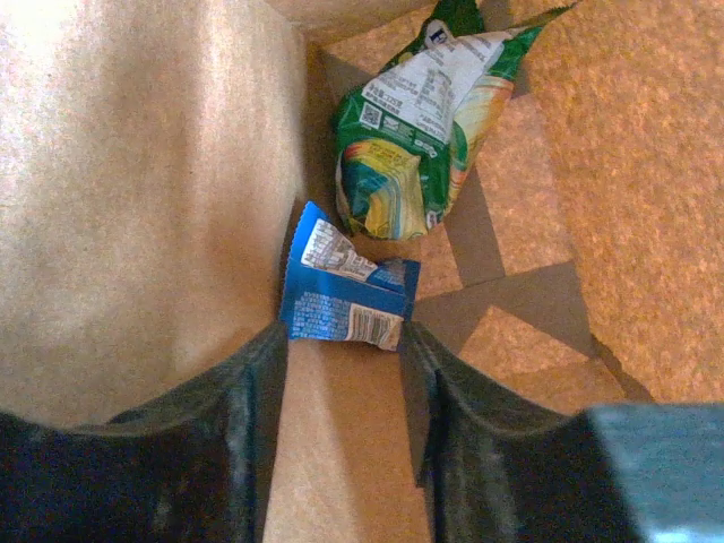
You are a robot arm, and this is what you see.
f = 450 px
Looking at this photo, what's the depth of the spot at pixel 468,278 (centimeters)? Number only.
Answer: 30.7
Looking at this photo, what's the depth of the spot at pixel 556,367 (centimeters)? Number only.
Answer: 30.7
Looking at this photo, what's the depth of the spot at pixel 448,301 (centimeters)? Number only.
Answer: 31.4
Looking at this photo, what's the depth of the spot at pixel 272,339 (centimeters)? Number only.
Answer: 12.4
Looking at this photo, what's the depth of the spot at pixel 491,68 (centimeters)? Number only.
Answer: 22.1
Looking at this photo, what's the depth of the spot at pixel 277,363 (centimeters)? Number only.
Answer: 13.3
